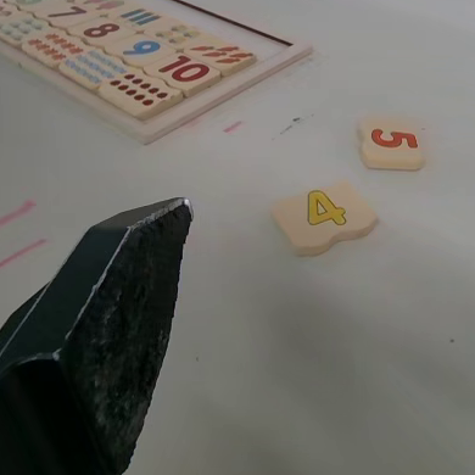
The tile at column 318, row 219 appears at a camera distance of 18.3 cm.
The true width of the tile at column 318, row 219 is 3.6 cm.
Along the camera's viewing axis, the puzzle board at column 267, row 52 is 28.4 cm out.
